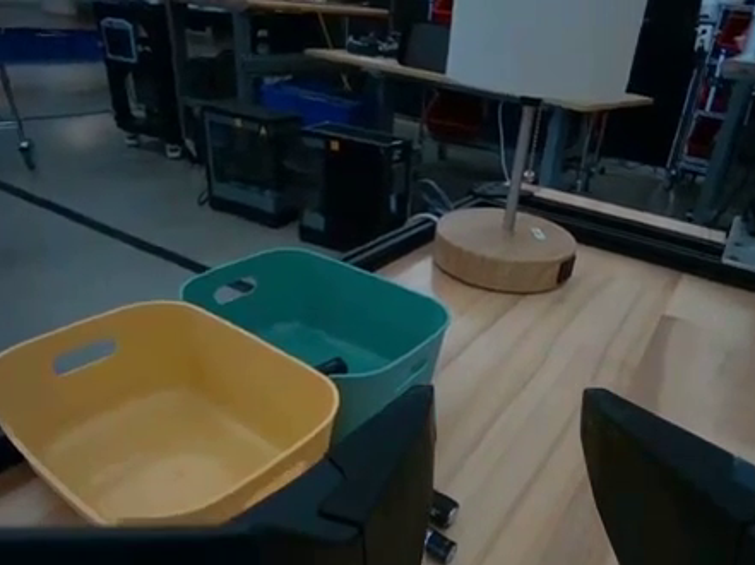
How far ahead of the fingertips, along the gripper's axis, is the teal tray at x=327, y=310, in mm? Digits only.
279
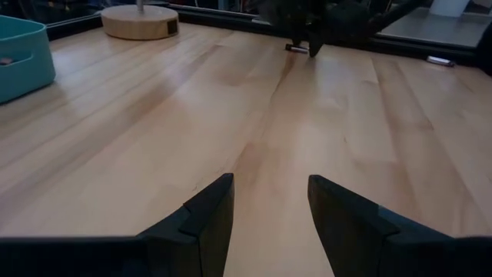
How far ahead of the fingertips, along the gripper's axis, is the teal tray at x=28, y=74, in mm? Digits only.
172
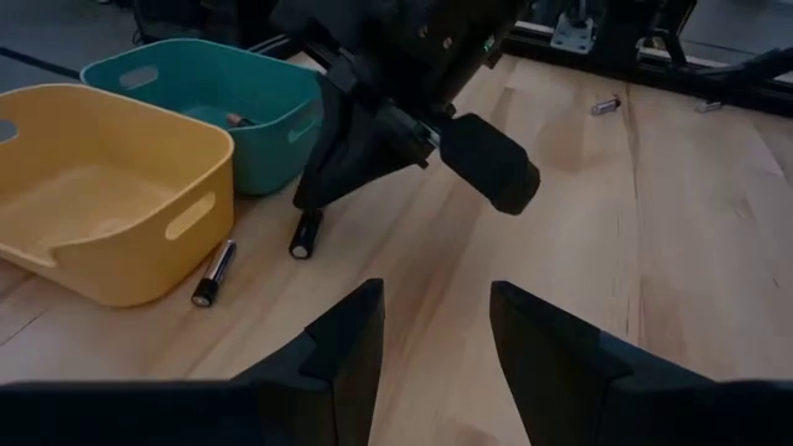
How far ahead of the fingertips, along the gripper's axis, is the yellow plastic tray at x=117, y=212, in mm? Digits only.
147
